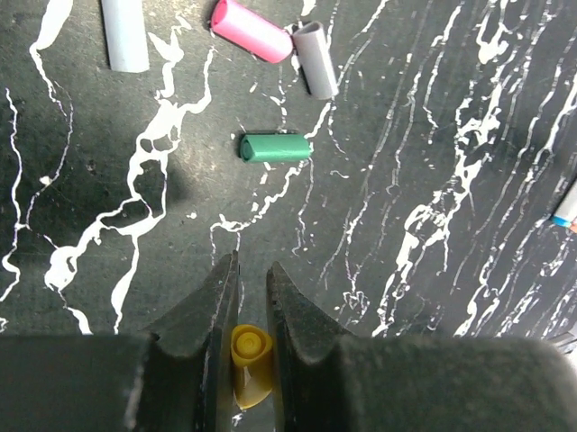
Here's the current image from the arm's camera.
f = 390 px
Please report how much more distance separates the camera from the green cap at (275, 148) than from point (281, 331). Give it in mm. Use a full sentence.
Along the viewing axis, the green cap at (275, 148) lies beyond point (281, 331) by 87 millimetres.
Point to a yellow cap, then give the depth in mm.
(251, 360), 99 millimetres
I'd like to know which is nearer the camera: point (167, 77) or point (563, 275). Use a full sentence.
Of point (167, 77) and point (563, 275), the lower depth value goes to point (167, 77).
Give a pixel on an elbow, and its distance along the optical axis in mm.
I can't find the elbow in this picture.
